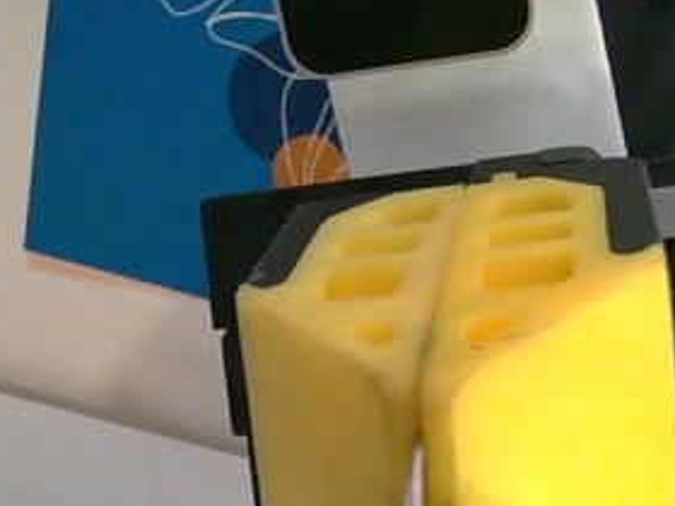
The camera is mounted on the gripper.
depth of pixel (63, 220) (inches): 33
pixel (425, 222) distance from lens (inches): 5
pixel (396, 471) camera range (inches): 3
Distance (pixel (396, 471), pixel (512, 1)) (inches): 4
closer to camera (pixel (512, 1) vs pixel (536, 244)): pixel (536, 244)
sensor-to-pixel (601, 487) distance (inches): 4
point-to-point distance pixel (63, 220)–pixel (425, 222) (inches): 29
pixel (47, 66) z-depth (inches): 31
